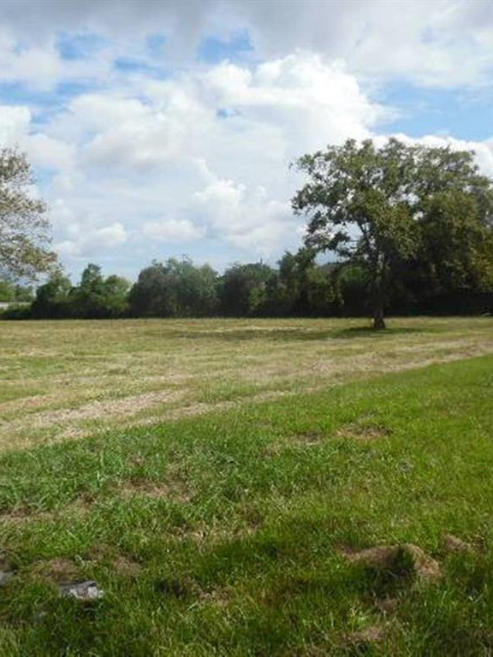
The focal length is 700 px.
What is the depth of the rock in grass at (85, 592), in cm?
453.5
